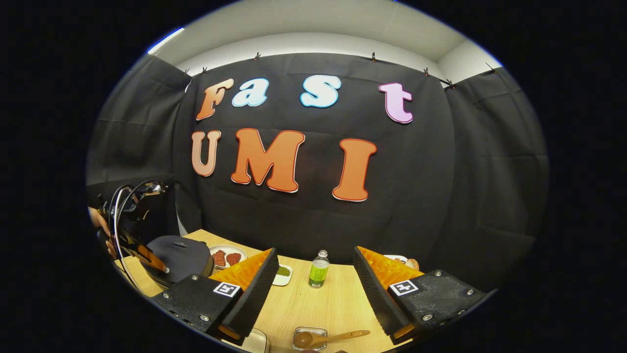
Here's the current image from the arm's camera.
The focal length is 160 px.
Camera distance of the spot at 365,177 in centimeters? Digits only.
69.1
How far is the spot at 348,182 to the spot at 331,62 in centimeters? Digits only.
81.1
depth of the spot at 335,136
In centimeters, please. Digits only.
69.6
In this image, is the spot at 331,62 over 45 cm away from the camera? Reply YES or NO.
YES
